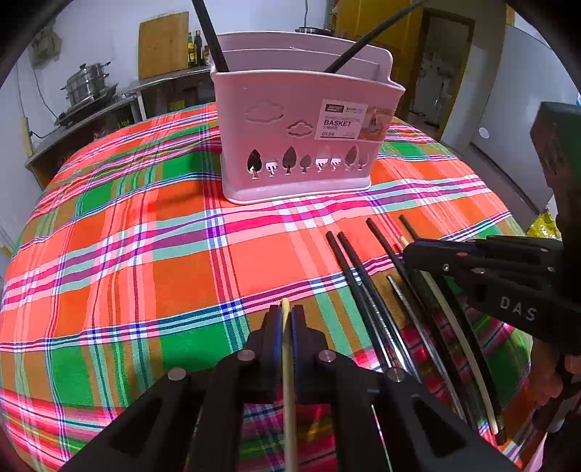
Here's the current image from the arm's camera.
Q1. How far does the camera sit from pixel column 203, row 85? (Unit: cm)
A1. 100.9 centimeters

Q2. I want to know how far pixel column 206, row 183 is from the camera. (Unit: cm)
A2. 19.0 centimeters

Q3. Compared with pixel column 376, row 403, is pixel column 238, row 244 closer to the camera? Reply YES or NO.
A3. NO

